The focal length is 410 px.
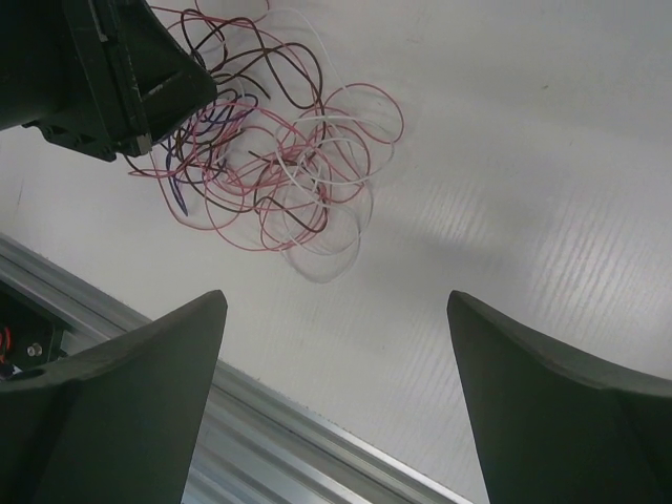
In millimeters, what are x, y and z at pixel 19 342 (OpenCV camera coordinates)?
(-323, 88, 413)

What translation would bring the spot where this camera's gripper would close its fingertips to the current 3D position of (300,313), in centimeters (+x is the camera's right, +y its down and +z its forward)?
(-2.5, 2.5, 15.7)

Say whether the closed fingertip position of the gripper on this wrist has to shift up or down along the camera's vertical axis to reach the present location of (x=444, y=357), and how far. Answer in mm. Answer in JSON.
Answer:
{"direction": "down", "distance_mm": 50}

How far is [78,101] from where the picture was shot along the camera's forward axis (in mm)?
175

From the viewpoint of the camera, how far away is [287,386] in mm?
315

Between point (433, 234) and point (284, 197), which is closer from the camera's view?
point (433, 234)

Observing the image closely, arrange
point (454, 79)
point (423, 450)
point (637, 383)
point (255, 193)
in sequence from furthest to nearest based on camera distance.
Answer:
point (255, 193) → point (423, 450) → point (454, 79) → point (637, 383)

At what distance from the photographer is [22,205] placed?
0.408m

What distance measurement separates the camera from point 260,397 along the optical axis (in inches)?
12.79

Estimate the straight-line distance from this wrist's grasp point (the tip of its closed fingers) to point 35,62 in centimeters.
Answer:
14.3

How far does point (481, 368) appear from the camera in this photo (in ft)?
0.382

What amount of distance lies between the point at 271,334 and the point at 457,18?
0.253 meters

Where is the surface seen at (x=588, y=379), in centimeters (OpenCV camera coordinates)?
(4.5, 2.2, 7.2)

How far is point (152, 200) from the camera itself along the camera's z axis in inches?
13.72

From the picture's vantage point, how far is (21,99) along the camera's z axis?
15.3 centimetres

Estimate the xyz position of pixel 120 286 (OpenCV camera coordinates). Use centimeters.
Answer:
(-19.6, 2.7, 36.9)

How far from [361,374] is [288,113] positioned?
7.74 inches

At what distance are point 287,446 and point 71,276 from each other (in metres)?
0.262

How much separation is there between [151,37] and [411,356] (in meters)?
0.241

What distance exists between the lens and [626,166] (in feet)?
0.751

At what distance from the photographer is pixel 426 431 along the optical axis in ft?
0.914

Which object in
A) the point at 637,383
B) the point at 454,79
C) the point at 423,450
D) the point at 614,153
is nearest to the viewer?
the point at 637,383

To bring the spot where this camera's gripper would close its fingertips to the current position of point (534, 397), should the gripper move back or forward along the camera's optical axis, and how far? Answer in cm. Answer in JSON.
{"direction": "back", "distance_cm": 6.5}

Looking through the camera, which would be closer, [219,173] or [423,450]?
[423,450]

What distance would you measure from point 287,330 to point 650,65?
0.279 meters

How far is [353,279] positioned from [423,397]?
0.094 m

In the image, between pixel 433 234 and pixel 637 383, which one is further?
pixel 433 234
